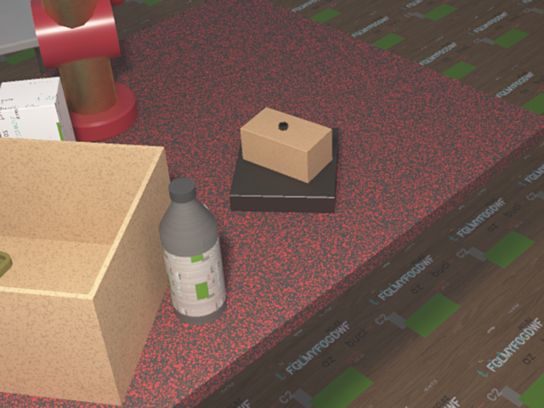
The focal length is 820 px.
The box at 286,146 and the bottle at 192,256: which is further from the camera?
The box sits farther back.

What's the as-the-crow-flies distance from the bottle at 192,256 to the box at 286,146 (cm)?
It's about 27.7 cm.

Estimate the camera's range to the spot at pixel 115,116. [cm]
It's roughly 131.7 cm from the lens.

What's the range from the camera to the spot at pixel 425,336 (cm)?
About 201.6 cm.

